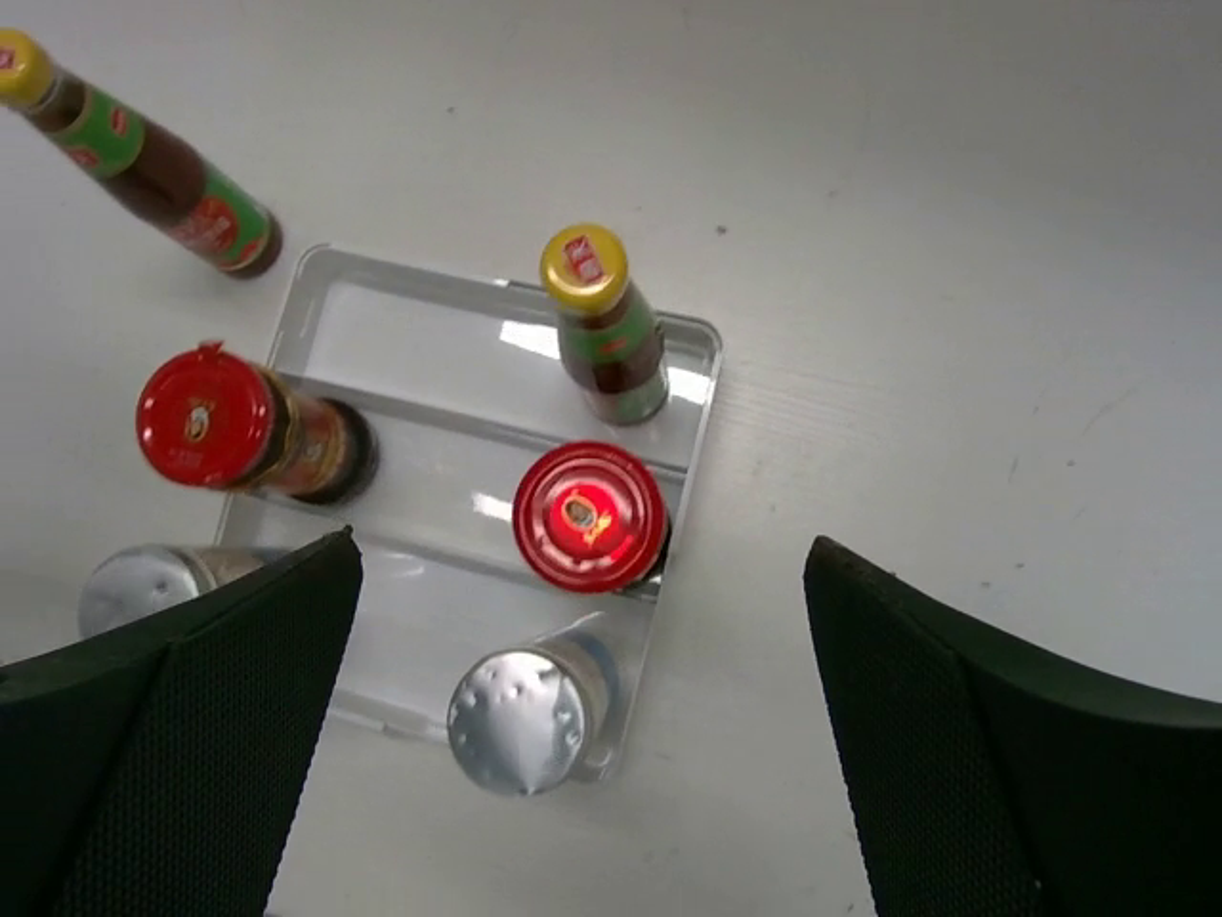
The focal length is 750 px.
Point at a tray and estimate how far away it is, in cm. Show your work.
Position in the image: (447, 362)
Endpoints: (402, 734), (512, 281)
Apparent size = sqrt((512 - 402)^2 + (734 - 281)^2) = 466 px
Real size: about 28.2 cm
Depth = focal length * real size / apparent size = 750 * 28.2 / 466 = 45.4 cm
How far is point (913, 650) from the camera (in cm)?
9.7
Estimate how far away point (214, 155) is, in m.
0.533
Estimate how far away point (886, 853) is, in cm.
10.7
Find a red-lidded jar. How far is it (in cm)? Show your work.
Position in the image: (592, 520)
Endpoints: (561, 448), (617, 588)
Apparent size = sqrt((617 - 561)^2 + (588 - 448)^2) = 151 px
Real size: about 6.5 cm
Depth = focal length * real size / apparent size = 750 * 6.5 / 151 = 32.3 cm
